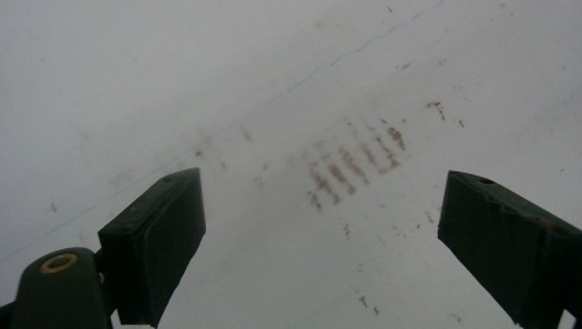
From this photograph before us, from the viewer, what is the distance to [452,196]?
0.093m

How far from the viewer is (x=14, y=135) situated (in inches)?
7.19

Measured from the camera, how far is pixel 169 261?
3.03 inches

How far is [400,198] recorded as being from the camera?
18.9 centimetres

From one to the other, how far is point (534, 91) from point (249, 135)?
190 mm

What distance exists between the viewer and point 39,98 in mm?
184

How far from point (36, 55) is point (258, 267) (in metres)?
0.193

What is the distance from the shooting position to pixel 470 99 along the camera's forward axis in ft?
0.636

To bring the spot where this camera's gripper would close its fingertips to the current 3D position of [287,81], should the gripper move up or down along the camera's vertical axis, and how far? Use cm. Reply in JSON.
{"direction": "up", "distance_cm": 6.1}

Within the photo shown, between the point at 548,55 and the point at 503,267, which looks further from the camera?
the point at 548,55

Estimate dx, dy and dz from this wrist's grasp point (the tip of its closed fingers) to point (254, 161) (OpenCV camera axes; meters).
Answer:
(-0.032, -0.010, 0.073)

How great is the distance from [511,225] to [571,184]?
18.1cm

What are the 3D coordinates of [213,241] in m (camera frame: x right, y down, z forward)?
(-0.048, 0.047, 0.183)

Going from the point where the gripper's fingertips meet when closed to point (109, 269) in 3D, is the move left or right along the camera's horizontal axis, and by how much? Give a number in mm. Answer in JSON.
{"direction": "left", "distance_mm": 49}

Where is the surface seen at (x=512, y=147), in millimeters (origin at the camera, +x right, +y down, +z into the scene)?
(145, -12, 193)

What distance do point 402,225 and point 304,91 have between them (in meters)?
0.106

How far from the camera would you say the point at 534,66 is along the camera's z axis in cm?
19.7

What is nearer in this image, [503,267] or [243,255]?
[503,267]

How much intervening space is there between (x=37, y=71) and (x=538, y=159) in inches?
12.83

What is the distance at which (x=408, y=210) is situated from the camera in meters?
0.188

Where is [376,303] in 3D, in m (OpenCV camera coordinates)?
(0.053, 0.086, 0.185)

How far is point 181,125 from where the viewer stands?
7.33 inches

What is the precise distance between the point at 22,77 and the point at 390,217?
9.71 inches

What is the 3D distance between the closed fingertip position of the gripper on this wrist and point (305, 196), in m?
0.074
